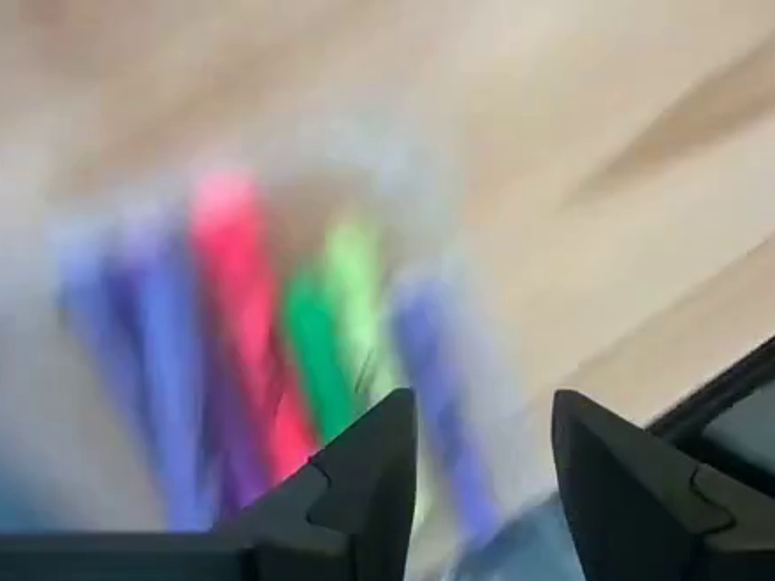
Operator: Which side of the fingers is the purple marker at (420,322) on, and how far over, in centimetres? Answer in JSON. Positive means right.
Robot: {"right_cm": -1.9}
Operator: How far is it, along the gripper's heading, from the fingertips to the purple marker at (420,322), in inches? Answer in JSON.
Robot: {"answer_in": 4.6}
